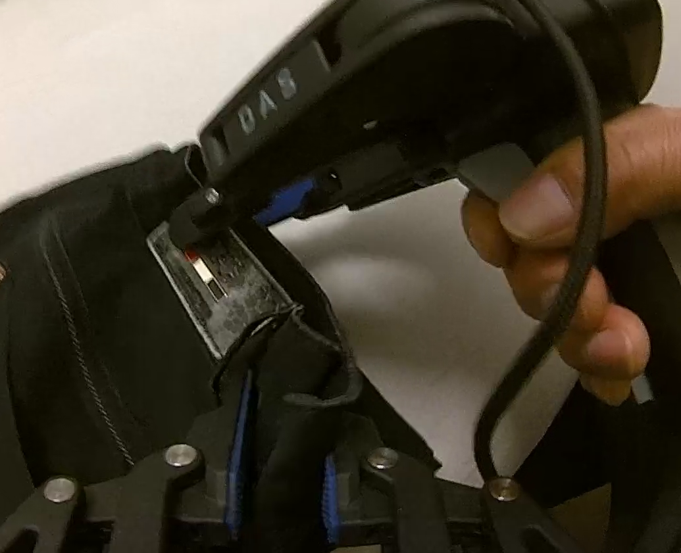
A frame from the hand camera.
The grey leather label at pixel 220,287 nearer to the lens than the white bed at pixel 49,83? (yes/no) -> yes
The spot at pixel 208,498 nearer to the lens than the spot at pixel 199,341? (yes/no) -> yes
The spot at pixel 70,73 nearer to the lens than the spot at pixel 109,256? (yes/no) -> no
The spot at pixel 74,70 nearer to the lens than the spot at pixel 29,136? (yes/no) -> no
The white bed at pixel 49,83 is how far from the grey leather label at pixel 220,287? -> 333mm
Please determine how far apart the spot at pixel 29,136 and the spot at pixel 199,341 are. -> 253mm
Checking: how far is the spot at pixel 181,278 from my camera right now? -> 156mm
What distance is there between the spot at pixel 109,256 and the spot at pixel 181,278? -> 35mm
